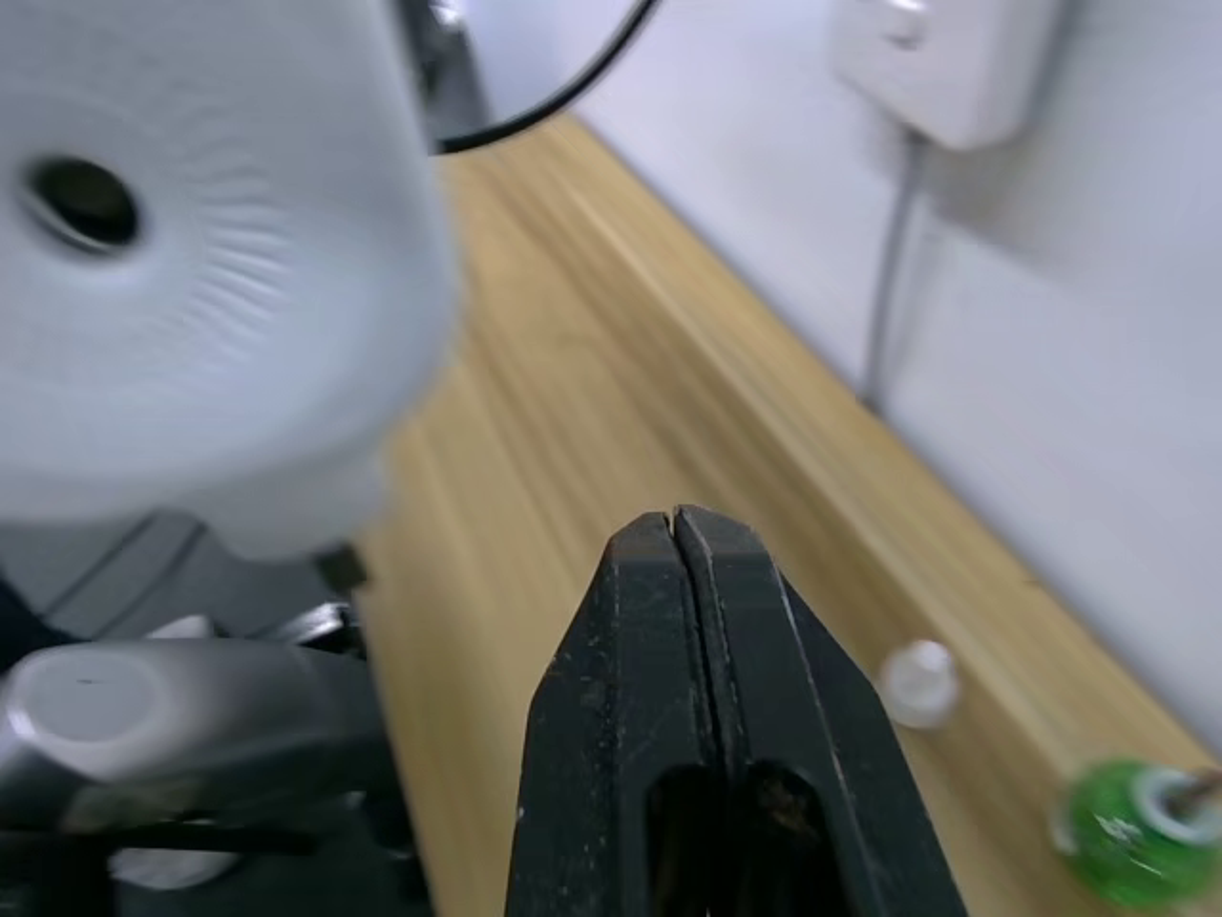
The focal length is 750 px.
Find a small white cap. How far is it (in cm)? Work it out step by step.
Position in the image: (921, 684)
Endpoints: (903, 648), (938, 726)
Size in pixels = √((938 - 903)² + (726 - 648)²) = 85 px
True size ≈ 3.5 cm
Distance = focal length × true size / size in pixels = 750 × 3.5 / 85 = 30.9 cm
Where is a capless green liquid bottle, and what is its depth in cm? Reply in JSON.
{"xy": [1137, 831], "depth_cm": 25.1}
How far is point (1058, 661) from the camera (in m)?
0.327
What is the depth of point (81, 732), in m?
0.349
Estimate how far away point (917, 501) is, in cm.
38.9
